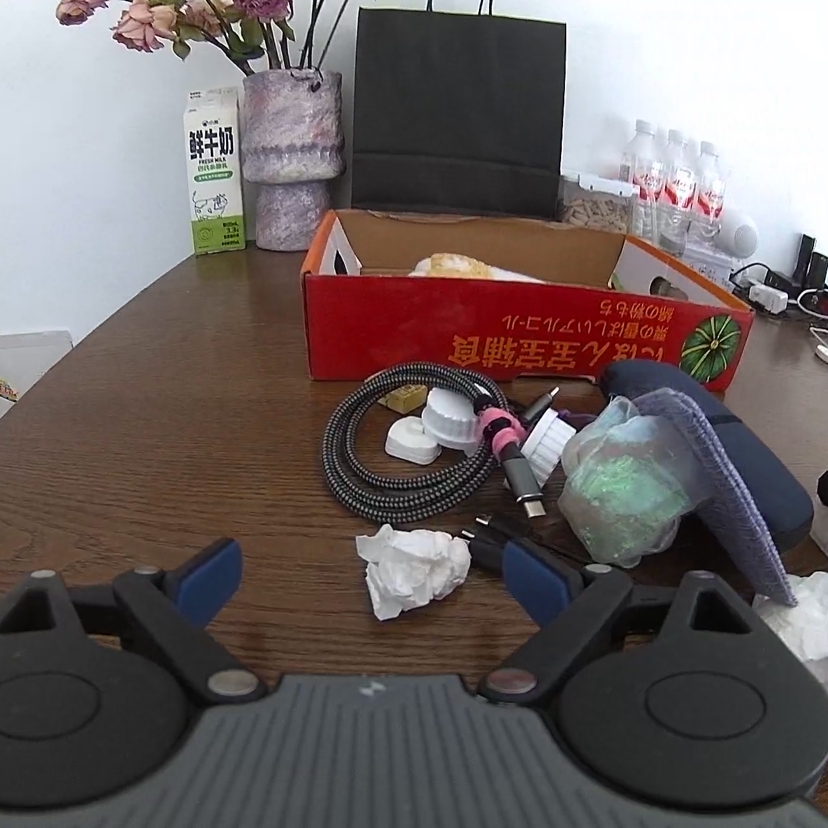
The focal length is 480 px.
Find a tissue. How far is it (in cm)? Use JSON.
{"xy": [414, 567], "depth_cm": 16.0}
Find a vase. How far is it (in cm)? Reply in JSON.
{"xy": [294, 139], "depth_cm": 48.1}
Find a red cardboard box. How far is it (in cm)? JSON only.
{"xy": [602, 297], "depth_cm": 26.0}
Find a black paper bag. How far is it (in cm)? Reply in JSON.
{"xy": [457, 99], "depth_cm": 45.8}
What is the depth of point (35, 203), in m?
0.630
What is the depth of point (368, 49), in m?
0.431
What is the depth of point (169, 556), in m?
0.184
